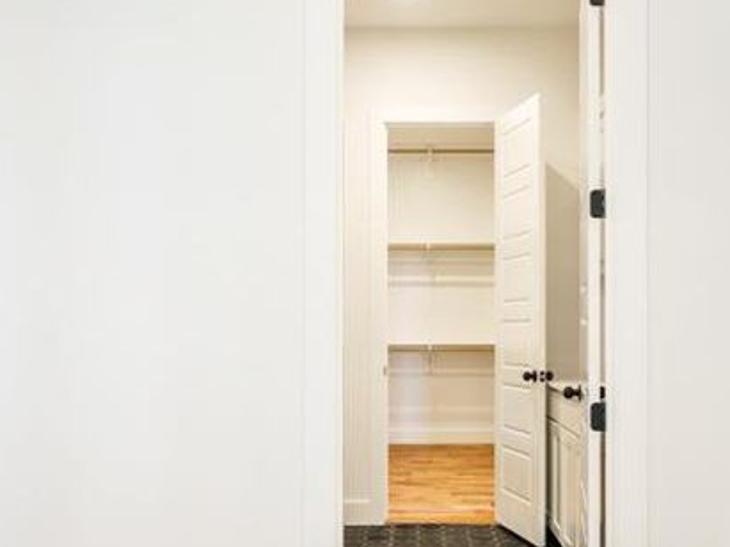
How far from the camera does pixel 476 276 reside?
8.20 metres

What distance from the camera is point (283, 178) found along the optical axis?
263cm

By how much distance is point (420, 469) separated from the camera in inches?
277

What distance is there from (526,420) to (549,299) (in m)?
0.95

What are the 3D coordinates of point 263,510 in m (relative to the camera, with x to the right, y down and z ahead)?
(-0.29, 0.68, 2.57)

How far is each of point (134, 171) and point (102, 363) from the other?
56 centimetres

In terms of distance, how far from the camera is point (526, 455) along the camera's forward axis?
4685mm

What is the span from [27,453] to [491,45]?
380 cm

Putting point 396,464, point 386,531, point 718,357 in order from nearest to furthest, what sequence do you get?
point 718,357 < point 386,531 < point 396,464

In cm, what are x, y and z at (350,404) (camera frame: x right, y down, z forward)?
(-7, 77, 526)

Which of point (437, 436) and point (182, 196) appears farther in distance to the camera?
point (437, 436)

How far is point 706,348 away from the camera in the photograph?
98.2 inches

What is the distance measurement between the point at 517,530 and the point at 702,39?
2993 mm

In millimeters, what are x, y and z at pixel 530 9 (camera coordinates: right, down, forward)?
(952, -1491, 5146)

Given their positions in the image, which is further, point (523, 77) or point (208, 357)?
point (523, 77)

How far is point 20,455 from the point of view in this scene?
264 cm

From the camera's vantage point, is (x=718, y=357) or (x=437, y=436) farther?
(x=437, y=436)

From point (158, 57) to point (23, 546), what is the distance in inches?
57.5

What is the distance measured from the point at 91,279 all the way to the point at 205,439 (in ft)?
1.86

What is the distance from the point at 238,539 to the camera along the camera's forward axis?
8.44 feet

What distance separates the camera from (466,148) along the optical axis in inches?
317

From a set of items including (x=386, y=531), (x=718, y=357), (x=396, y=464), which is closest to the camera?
(x=718, y=357)

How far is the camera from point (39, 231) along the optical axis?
105 inches
